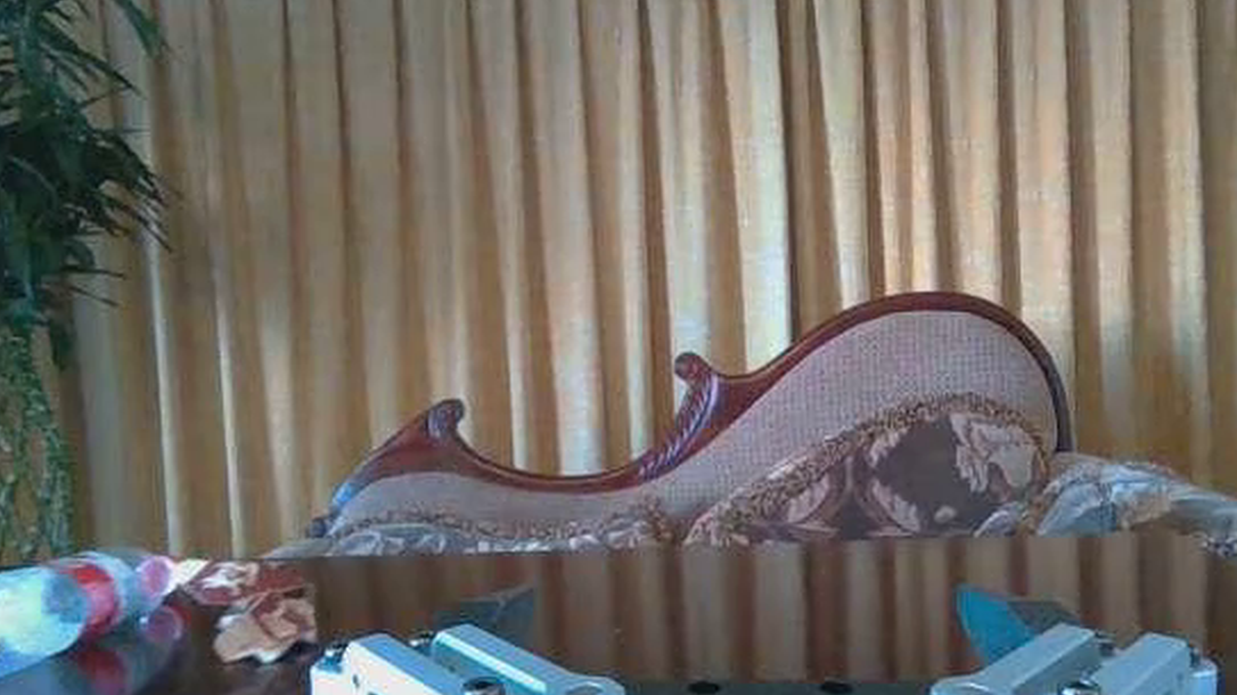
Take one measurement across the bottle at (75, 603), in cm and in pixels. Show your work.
Physical span ~ 5.5 cm
Opposite edges: (65, 559), (84, 639)
Apparent span = sqrt((84 - 65)**2 + (639 - 559)**2) = 82 px
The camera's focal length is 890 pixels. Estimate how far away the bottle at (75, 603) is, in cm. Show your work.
Distance = focal length * physical span / apparent span = 890 * 5.5 / 82 = 59.7 cm
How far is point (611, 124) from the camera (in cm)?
248.9
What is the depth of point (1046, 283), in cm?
244.7
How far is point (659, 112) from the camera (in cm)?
248.1
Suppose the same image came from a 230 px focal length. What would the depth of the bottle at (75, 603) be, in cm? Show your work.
Distance = focal length * physical span / apparent span = 230 * 5.5 / 82 = 15.4 cm
